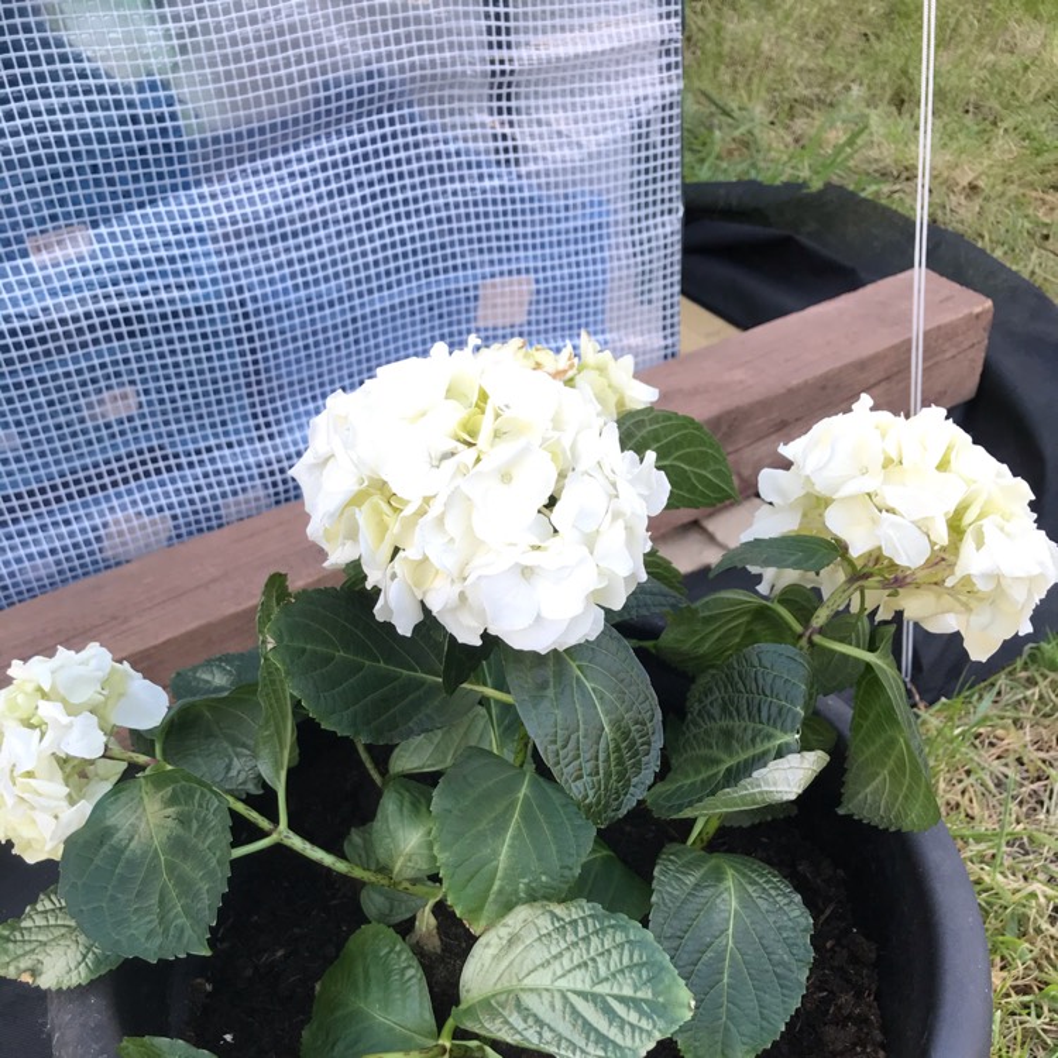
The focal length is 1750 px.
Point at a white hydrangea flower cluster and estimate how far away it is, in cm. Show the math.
Position in the image: (488, 490)
Endpoints: (294, 467), (660, 507)
Apparent span = √((660 − 294)² + (507 − 467)²) = 368 px
Physical span ≈ 14.5 cm
Depth = focal length × physical span ÷ apparent span = 1750 × 14.5 ÷ 368 = 69.0 cm
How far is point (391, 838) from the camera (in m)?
0.797
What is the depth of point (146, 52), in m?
1.114
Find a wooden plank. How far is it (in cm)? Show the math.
Position in the image: (823, 370)
Endpoints: (662, 406), (989, 311)
Apparent span = √((989 − 662)² + (406 − 311)²) = 341 px
Physical span ≈ 28.1 cm
Depth = focal length × physical span ÷ apparent span = 1750 × 28.1 ÷ 341 = 144.2 cm
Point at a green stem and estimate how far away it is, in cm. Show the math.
Position in the image: (287, 837)
Endpoints: (106, 752), (430, 899)
Apparent span = √((430 − 106)² + (899 − 752)²) = 356 px
Physical span ≈ 16.0 cm
Depth = focal length × physical span ÷ apparent span = 1750 × 16.0 ÷ 356 = 78.7 cm
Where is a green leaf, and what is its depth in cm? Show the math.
Position in the image: (274, 691)
Endpoints: (271, 576), (274, 787)
Apparent span = √((274 − 271)² + (787 − 576)²) = 211 px
Physical span ≈ 9.4 cm
Depth = focal length × physical span ÷ apparent span = 1750 × 9.4 ÷ 211 = 78.0 cm
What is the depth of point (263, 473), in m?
1.314
